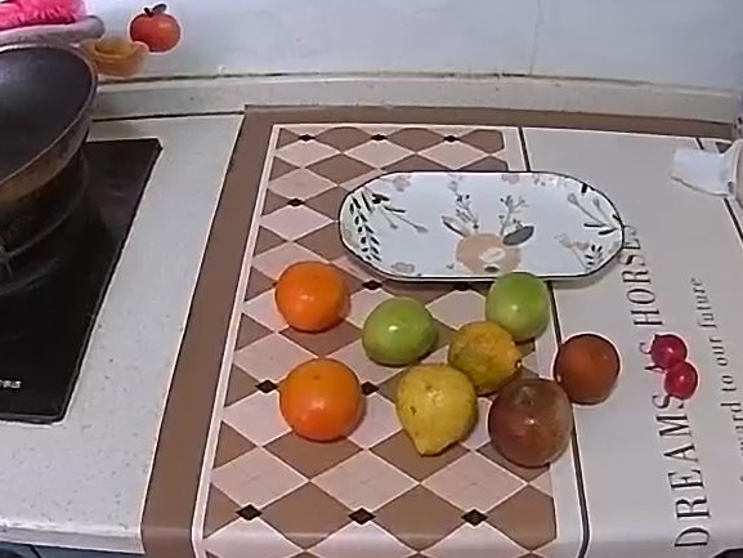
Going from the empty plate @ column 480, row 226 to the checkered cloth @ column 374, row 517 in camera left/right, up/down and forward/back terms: 10.8 cm to the left, 24.0 cm down and 20.6 cm back.
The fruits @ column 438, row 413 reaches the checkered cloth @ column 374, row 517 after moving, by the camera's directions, 4.8 cm to the left, 7.7 cm down and 1.0 cm back.
